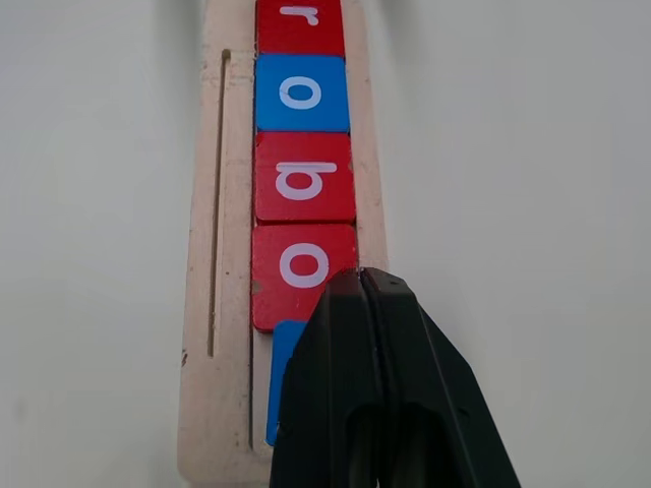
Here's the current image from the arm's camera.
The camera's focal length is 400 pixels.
**Question:** What's the range from the camera to the spot at pixel (279, 32) (cm)?
**Answer:** 15 cm

**Question:** What's the range from the camera to the spot at pixel (139, 17) (cm)?
**Answer:** 17 cm

**Question:** What's the range from the camera to the spot at pixel (435, 347) (cm)?
**Answer:** 7 cm

**Question:** What's the range from the camera to the spot at pixel (398, 296) (cm)?
**Answer:** 8 cm

**Question:** What's the range from the camera to the spot at pixel (360, 273) (cm)?
**Answer:** 10 cm

